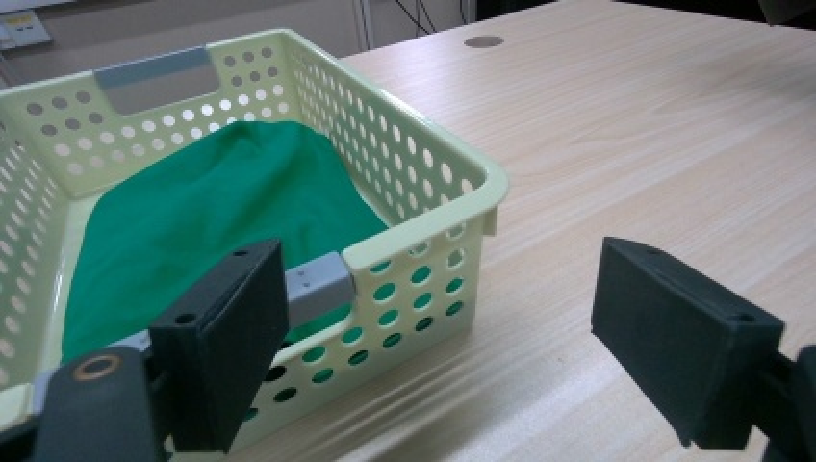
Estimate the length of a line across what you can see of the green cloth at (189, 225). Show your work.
Actual size ≈ 16.4 cm
Opposite edges: (75, 272), (342, 164)
Size in the image = √((342 - 75)² + (272 - 164)²) = 288 px
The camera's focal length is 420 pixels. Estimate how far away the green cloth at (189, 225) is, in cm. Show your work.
Depth = focal length · actual size / size in the image = 420 · 16.4 / 288 = 23.9 cm
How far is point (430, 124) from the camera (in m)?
0.18
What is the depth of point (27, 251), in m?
0.23
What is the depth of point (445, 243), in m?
0.15
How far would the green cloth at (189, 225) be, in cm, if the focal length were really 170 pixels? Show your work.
Depth = focal length · actual size / size in the image = 170 · 16.4 / 288 = 9.7 cm
